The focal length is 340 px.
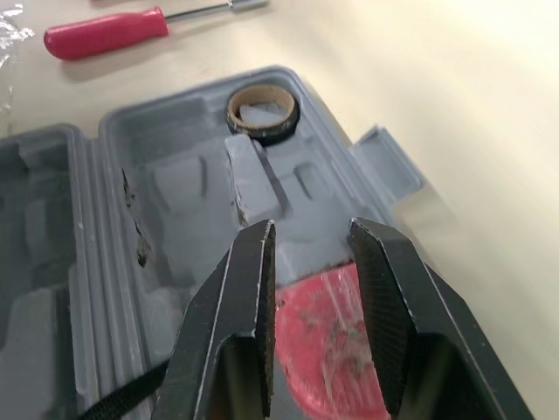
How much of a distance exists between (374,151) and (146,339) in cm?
13.9

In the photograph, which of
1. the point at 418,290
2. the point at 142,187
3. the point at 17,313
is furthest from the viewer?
the point at 142,187

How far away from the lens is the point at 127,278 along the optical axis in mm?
139

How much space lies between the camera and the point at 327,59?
25.5 centimetres

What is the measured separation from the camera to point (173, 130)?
19.8 cm

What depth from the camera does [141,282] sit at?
0.457 ft

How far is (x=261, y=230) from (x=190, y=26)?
0.260 metres

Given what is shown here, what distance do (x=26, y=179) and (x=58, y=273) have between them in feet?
0.208

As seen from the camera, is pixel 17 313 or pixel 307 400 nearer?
pixel 307 400

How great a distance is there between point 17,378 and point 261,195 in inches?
4.66

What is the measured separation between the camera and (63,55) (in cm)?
23.6

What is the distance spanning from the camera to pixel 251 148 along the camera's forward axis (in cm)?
18.0

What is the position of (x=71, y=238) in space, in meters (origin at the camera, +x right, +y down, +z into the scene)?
(-0.096, 0.013, 0.156)

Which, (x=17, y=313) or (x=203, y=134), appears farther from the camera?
(x=203, y=134)

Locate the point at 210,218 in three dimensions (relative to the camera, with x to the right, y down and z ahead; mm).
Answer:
(-35, 4, 169)

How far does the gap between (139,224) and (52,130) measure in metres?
0.071

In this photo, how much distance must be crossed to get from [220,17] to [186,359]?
0.302 metres

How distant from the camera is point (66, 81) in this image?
0.798 feet

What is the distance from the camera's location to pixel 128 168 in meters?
0.176

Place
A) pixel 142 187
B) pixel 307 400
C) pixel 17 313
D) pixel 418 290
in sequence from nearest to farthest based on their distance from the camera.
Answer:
pixel 418 290, pixel 307 400, pixel 17 313, pixel 142 187

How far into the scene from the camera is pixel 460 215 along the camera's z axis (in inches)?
7.00

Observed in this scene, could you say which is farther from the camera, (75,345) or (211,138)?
(211,138)

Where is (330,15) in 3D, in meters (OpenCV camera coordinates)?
(0.043, -0.167, 0.291)
